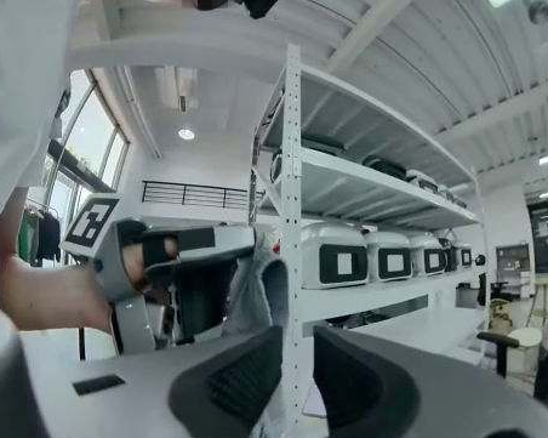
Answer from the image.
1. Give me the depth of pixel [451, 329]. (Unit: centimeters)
79 cm, roughly.
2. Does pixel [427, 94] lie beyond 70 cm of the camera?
Yes.
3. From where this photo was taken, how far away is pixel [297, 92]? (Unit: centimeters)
It's 56 cm away.
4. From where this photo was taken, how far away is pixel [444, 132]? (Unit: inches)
Pixel [444, 132] sits about 73 in away.
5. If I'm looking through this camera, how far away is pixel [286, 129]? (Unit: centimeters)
Depth: 52 cm.
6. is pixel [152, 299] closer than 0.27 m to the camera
Yes.
